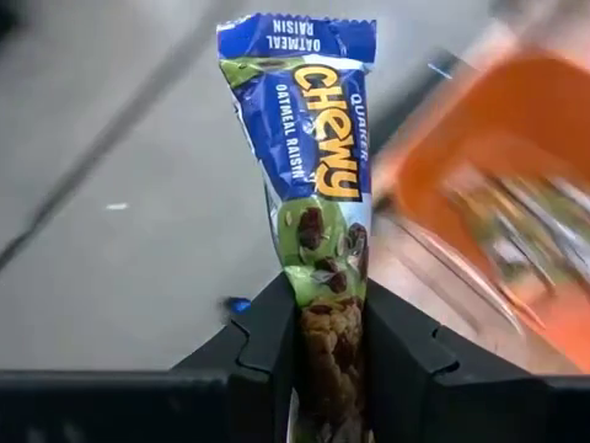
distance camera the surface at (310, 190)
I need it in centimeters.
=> 8.4
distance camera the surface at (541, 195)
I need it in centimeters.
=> 42.1
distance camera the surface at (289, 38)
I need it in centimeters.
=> 9.3
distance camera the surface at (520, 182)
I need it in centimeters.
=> 43.0
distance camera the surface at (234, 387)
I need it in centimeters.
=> 3.6
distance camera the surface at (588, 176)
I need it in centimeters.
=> 40.6
